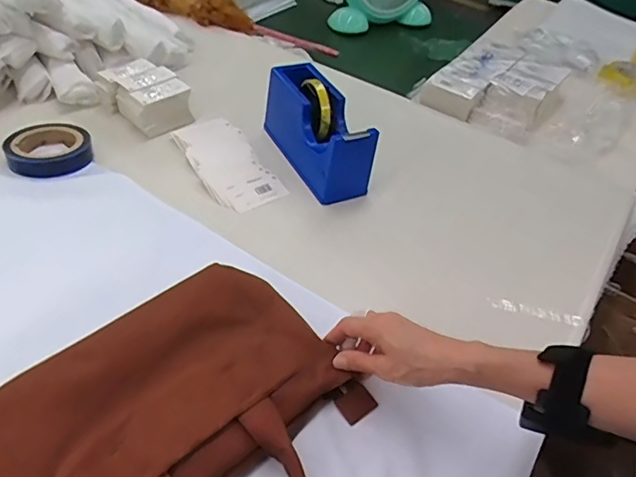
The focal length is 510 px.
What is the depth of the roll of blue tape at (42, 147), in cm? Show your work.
Edges: (4, 155), (91, 142)
True span ≈ 12.3 cm
Span in the image = √((91 - 4)² + (155 - 142)²) = 88 px
Distance from the camera = focal length × true span / span in the image = 510 × 12.3 / 88 = 71.3 cm
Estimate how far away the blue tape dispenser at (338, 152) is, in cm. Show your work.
Edges: (271, 68), (367, 192)
True span ≈ 22.8 cm
Span in the image = √((367 - 271)² + (192 - 68)²) = 157 px
Distance from the camera = focal length × true span / span in the image = 510 × 22.8 / 157 = 74.1 cm
